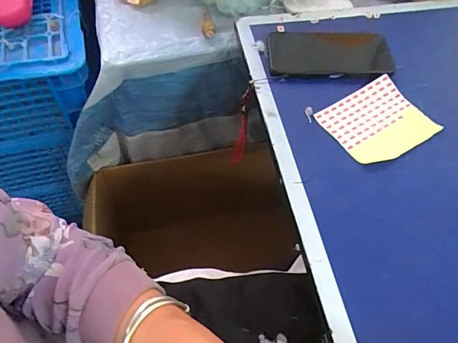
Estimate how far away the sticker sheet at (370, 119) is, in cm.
46.6
